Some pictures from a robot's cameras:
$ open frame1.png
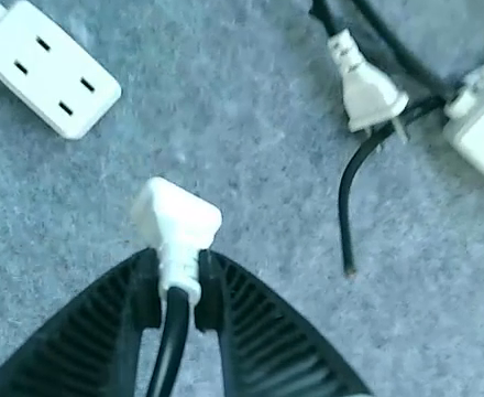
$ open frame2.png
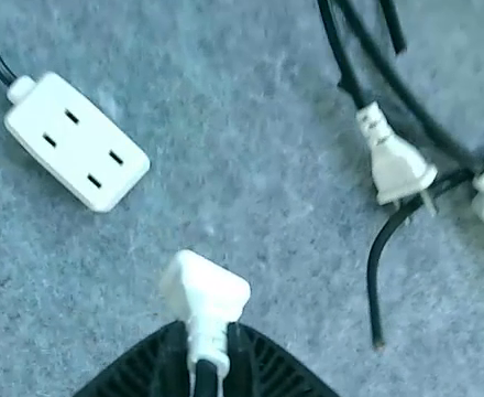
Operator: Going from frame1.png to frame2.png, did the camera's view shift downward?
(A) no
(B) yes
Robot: (A)
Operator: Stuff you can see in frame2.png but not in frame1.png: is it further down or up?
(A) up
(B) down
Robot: (A)
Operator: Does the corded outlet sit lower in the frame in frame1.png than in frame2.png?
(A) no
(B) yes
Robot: (A)
